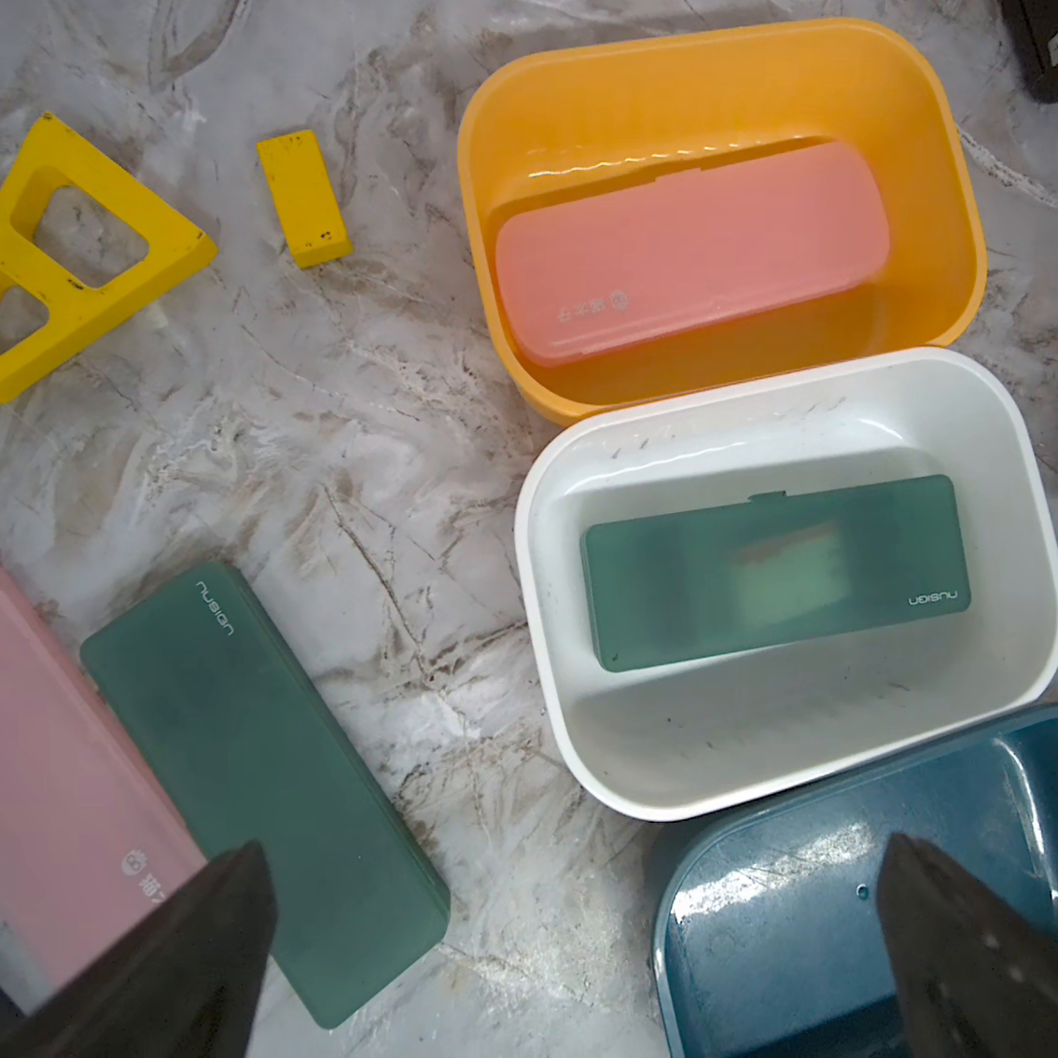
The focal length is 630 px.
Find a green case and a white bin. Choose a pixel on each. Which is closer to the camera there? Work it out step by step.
Green case: pixel (197, 671), depth ≈ 28.4 cm
White bin: pixel (694, 737), depth ≈ 32.0 cm
Comparison: 28.4 < 32.0
Answer: green case
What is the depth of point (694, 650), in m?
0.309
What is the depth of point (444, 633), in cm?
32.1
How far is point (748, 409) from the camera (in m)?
0.301
